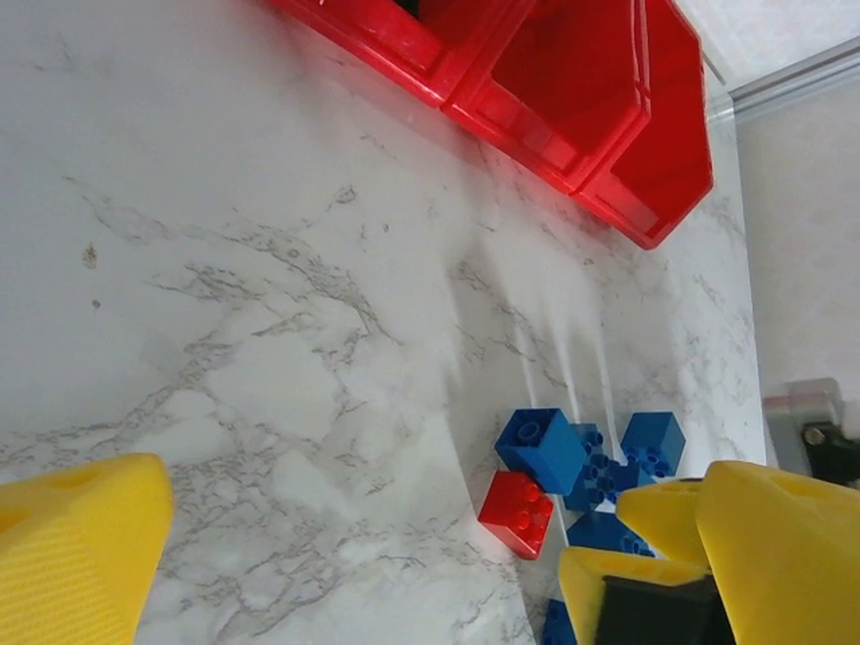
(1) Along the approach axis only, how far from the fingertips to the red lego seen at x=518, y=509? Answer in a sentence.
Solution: Measured along the approach axis, the fingertips are short of the red lego seen at x=518, y=509 by 0.127 m.
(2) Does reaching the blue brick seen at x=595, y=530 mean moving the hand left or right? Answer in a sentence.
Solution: To line up with the blue brick seen at x=595, y=530, the gripper must shift right.
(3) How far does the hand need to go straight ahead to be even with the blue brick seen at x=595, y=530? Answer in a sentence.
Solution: The blue brick seen at x=595, y=530 lies ahead of the gripper tips, along the gripper axis, by 0.160 m.
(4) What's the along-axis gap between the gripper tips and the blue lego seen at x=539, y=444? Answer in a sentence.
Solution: Projected onto the approach axis, the distance from the fingertips to the blue lego seen at x=539, y=444 comes to 0.150 m.
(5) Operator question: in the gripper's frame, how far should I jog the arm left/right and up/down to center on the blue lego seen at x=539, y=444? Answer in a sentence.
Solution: The alignment correction needed for the blue lego seen at x=539, y=444 in the tool frame is 0.057 m to the right and 0.128 m down.
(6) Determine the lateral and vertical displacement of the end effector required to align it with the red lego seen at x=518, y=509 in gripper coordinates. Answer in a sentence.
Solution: The alignment correction needed for the red lego seen at x=518, y=509 in the end effector's frame is 0.045 m to the right and 0.154 m down.
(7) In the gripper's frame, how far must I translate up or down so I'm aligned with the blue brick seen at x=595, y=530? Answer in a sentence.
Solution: The TCP, moving up or down in the gripper's own frame to center on the blue brick seen at x=595, y=530, needs to go 0.211 m down.
